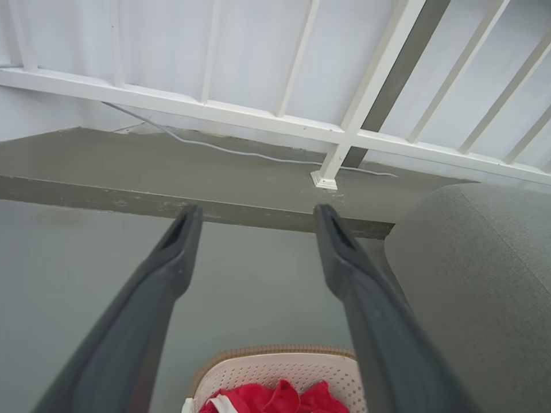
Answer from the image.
Point (544, 344) lies at roughly 0.374 metres from the camera.
Of point (491, 147) and point (186, 330), the lower depth value goes to point (186, 330).
The range from the camera to point (105, 61) is 0.684 metres.
Point (394, 221) sits deeper in the scene than point (72, 159), by 0.202 metres.
